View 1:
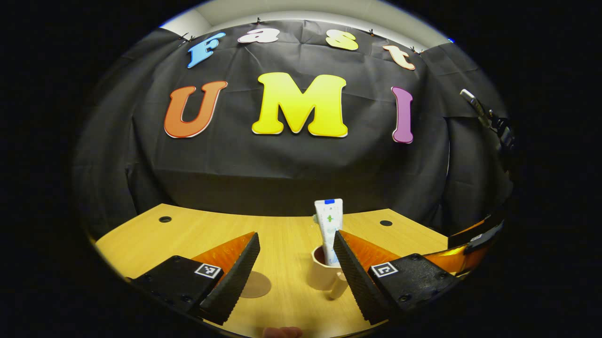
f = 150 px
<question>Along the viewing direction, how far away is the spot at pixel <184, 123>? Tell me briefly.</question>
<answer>It's 423 millimeters away.</answer>
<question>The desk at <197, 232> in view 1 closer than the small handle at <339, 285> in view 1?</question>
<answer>no</answer>
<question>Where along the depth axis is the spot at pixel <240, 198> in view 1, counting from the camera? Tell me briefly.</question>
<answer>The camera is 484 millimeters from the spot at pixel <240, 198> in view 1.</answer>
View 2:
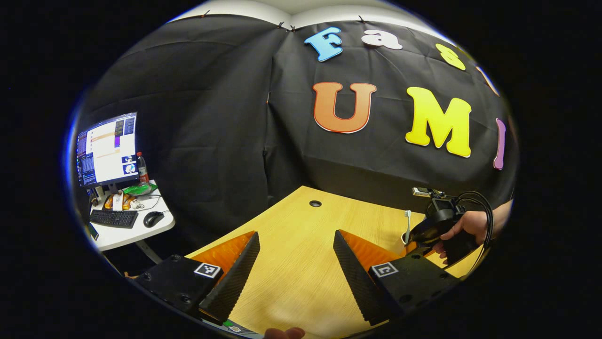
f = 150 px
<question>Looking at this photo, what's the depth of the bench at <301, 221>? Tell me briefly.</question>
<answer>468 millimeters, roughly.</answer>
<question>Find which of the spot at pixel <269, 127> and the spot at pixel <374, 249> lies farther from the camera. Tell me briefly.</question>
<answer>That would be the spot at pixel <269, 127>.</answer>
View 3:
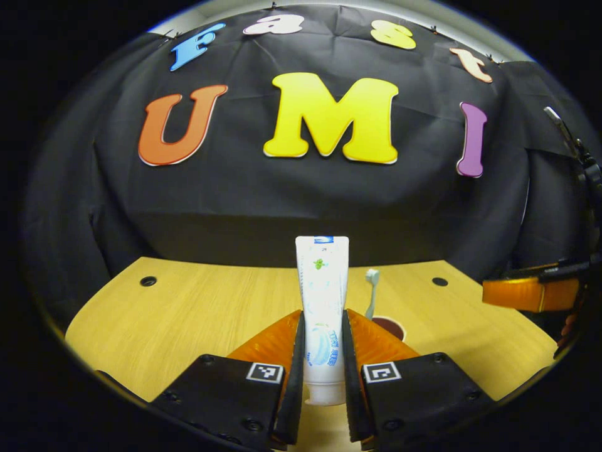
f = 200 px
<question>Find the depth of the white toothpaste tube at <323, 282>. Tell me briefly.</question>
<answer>Roughly 134 millimeters from the viewpoint.</answer>
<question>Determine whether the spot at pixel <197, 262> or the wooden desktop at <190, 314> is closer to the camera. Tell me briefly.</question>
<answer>Closer: the wooden desktop at <190, 314></answer>
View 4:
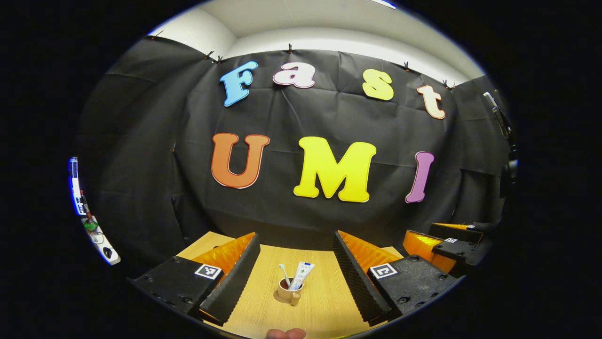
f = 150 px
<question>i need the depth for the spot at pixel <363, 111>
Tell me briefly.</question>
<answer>About 586 millimeters.</answer>
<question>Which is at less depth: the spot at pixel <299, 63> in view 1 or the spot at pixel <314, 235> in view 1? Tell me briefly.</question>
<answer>The spot at pixel <314, 235> in view 1, I think.</answer>
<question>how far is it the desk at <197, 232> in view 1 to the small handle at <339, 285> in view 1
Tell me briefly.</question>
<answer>About 378 millimeters apart.</answer>
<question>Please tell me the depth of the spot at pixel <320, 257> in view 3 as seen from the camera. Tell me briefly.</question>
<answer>I'd estimate 141 millimeters.</answer>
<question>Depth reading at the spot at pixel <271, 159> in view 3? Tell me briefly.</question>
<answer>455 millimeters from the camera.</answer>
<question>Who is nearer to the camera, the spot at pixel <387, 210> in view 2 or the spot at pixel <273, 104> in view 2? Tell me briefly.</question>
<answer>The closer one is the spot at pixel <387, 210> in view 2.</answer>
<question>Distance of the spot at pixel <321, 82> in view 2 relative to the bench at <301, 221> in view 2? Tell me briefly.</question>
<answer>Estimated: 674 millimeters.</answer>
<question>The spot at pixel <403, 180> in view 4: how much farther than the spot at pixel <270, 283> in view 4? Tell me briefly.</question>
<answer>I'd say 186 millimeters.</answer>
